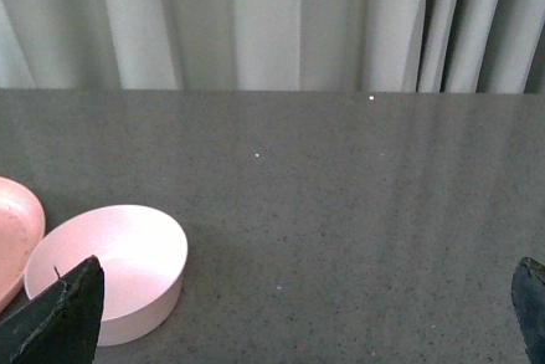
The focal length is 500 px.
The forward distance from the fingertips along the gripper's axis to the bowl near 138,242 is 25.7 centimeters.
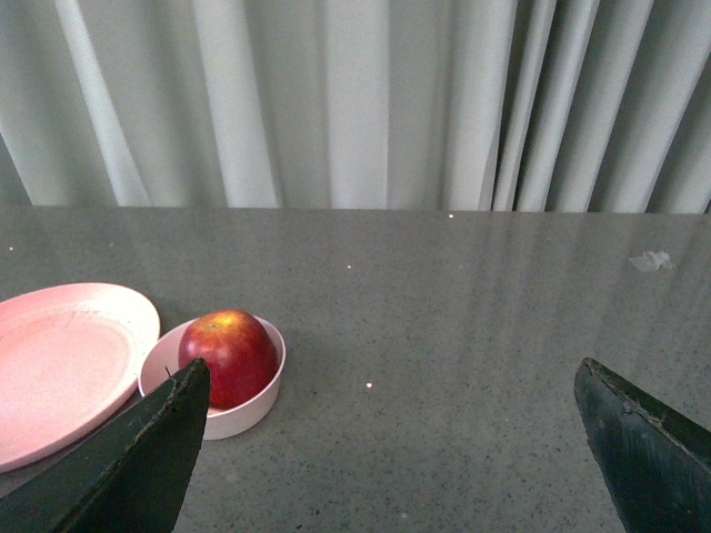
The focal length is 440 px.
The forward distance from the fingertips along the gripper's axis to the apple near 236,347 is 19.1 centimeters.
